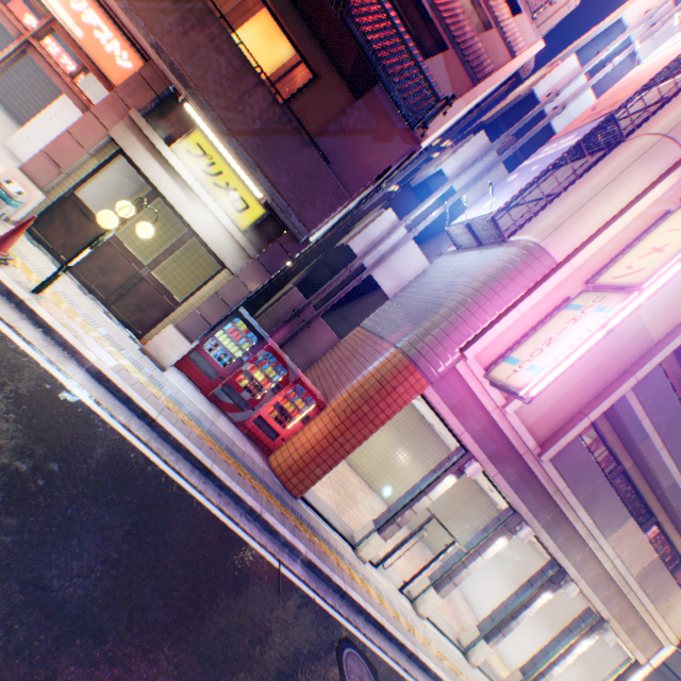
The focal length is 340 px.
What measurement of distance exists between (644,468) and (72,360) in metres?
16.6

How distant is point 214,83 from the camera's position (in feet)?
19.8

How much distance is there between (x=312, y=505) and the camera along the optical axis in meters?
9.08

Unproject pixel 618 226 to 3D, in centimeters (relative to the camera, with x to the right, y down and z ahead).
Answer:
(704, -289, 862)

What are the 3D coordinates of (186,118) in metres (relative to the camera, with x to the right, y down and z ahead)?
(-3.16, -4.55, 6.99)

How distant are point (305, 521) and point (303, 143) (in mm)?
8308

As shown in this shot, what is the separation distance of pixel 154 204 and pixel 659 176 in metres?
13.7

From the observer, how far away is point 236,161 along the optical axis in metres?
6.66

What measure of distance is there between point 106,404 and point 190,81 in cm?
574

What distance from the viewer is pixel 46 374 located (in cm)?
499

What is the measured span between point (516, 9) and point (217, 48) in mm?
13161

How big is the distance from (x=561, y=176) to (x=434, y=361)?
321 inches

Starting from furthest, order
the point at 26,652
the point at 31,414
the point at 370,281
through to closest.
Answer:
the point at 370,281, the point at 31,414, the point at 26,652

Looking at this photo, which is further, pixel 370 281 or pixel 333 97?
pixel 370 281

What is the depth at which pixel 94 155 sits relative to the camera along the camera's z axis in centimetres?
677

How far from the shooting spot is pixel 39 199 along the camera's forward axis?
663 cm

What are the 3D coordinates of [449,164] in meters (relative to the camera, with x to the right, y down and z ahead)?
(4.13, -6.67, 12.89)

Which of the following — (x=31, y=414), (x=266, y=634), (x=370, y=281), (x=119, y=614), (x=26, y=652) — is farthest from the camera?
(x=370, y=281)

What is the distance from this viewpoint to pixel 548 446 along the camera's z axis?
9.51 metres

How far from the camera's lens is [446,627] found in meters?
11.5

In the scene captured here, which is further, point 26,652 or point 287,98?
point 287,98

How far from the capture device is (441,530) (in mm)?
18828

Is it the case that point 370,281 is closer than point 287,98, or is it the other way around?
point 287,98
